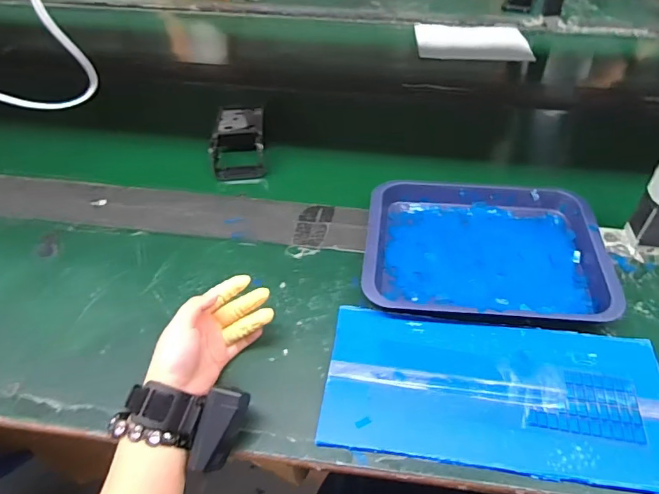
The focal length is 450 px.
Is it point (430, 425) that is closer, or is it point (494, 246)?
point (430, 425)

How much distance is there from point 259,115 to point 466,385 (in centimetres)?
58.9

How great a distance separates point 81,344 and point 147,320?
0.069 meters

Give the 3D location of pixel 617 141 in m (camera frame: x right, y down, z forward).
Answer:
(0.614, -0.225, 0.911)

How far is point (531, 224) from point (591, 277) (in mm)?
108

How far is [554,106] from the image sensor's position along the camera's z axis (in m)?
1.328

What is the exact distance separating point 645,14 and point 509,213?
114.2 cm

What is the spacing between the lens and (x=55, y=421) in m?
0.462

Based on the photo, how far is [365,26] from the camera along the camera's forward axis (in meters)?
1.223

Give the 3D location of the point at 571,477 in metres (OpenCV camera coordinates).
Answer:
(0.211, 0.201, 0.374)

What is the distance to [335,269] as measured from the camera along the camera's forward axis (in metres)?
0.559

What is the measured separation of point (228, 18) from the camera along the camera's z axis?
50.59 inches

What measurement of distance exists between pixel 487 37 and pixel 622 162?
0.453 meters

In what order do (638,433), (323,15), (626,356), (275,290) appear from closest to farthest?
(638,433), (626,356), (275,290), (323,15)

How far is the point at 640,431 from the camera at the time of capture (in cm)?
38.9

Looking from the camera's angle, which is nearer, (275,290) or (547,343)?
(547,343)

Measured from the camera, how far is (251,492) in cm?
112.1

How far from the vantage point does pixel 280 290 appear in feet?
1.785

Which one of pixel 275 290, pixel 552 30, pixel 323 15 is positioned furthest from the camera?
pixel 323 15

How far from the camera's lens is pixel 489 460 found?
1.285 ft

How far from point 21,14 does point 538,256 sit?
62.73 inches

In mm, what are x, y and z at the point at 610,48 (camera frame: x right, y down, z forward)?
(997, -703, 1521)

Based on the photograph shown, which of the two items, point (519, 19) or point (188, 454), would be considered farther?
point (519, 19)
